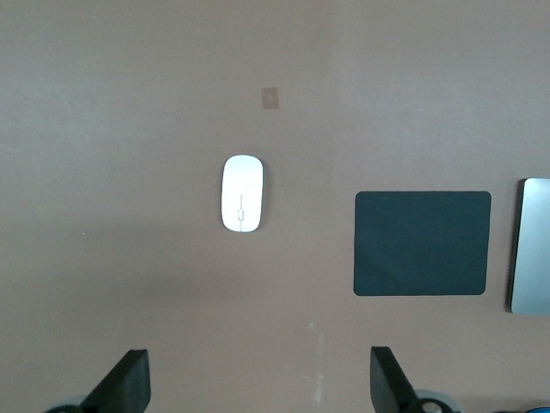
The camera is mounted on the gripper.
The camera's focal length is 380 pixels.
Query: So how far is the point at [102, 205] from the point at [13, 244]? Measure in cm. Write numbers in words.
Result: fifteen centimetres
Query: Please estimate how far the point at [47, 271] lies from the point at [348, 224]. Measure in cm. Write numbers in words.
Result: forty-six centimetres
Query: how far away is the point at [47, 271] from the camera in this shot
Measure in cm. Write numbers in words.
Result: fifty-eight centimetres
